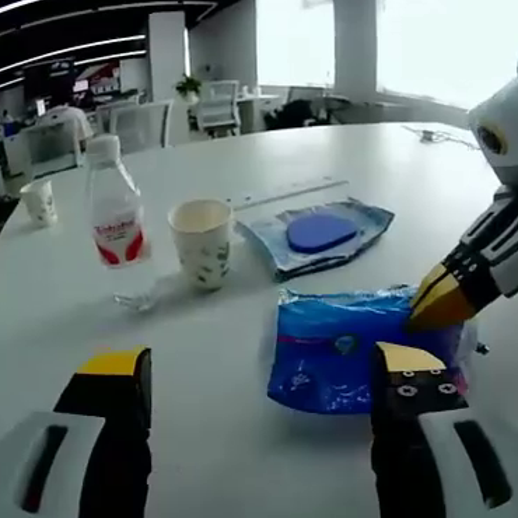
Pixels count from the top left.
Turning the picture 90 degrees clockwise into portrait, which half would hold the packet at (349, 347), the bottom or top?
Bottom

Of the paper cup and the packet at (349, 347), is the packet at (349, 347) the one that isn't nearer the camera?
No

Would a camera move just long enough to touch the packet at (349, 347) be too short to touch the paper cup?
Yes

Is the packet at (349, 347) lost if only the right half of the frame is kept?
No

